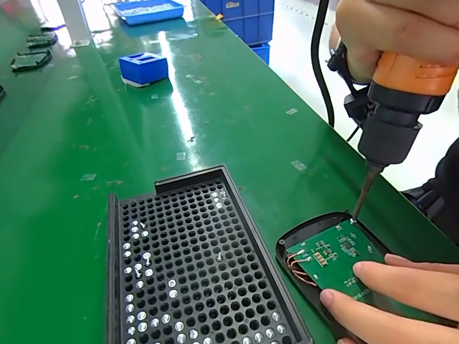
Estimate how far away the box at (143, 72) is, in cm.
41.5
